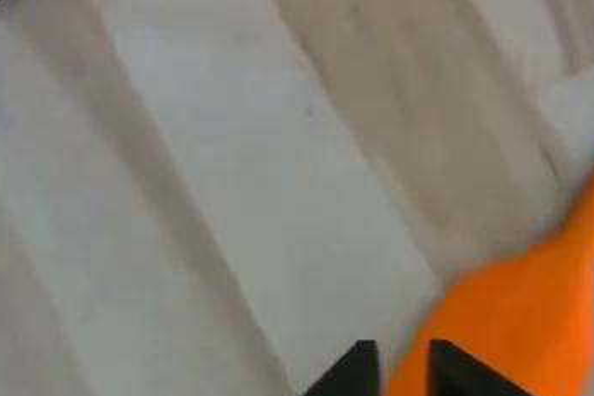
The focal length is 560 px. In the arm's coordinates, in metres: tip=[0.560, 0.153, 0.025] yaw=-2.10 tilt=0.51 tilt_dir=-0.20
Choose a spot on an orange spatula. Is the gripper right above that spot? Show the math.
Orange spatula: pixel (535, 328)
Spot straight below the gripper: (422, 365)
Offset right in the image ≈ 0.025 m
Offset up in the image ≈ 0.008 m
Image right, in the arm's axes = (cos(yaw), sin(yaw)) = (cos(-2.10), sin(-2.10)) = (-0.505, -0.863)
Image up, in the arm's axes = (-sin(yaw), cos(yaw)) = (0.863, -0.505)
Move = offset right * image right + offset up * image up = 0.025 * (-0.505, -0.863) + 0.008 * (0.863, -0.505) = (-0.006, -0.026) m
Target = tip + move = (0.560, 0.153) + (-0.006, -0.026) = (0.554, 0.127) m
Length of the move = sqrt((-0.006)^2 + (-0.026)^2) = 0.027 m
Lined up (within 0.02 m)? 0.027 >= 0.02, so no
